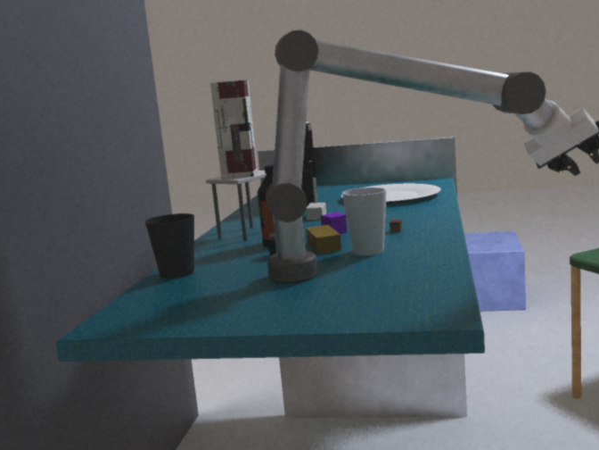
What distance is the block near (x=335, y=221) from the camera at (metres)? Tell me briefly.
About 1.39 m from the camera.
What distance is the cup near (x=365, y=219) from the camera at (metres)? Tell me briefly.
About 1.19 m from the camera.
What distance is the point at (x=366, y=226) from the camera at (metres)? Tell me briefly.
About 1.20 m from the camera.
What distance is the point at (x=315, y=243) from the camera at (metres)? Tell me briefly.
About 1.27 m from the camera.
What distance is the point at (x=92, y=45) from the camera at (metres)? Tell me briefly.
About 1.72 m from the camera.
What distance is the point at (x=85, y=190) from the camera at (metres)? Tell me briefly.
About 1.65 m from the camera.
